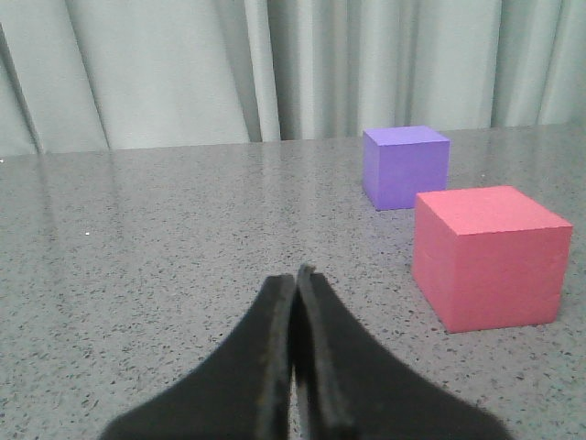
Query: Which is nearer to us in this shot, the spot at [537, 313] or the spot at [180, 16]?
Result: the spot at [537, 313]
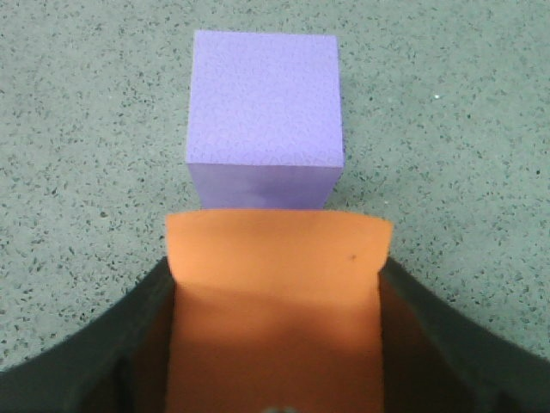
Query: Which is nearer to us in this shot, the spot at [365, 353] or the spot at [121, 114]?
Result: the spot at [365, 353]
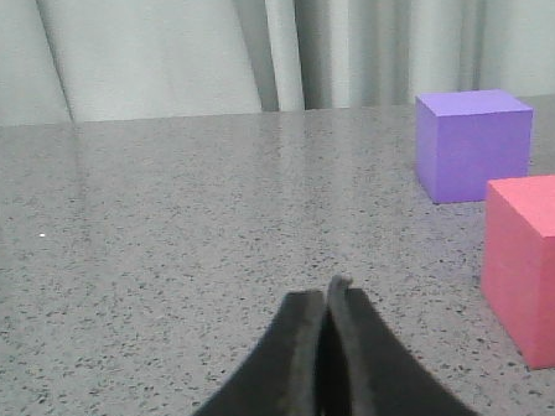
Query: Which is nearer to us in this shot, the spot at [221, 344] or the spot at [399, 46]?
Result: the spot at [221, 344]
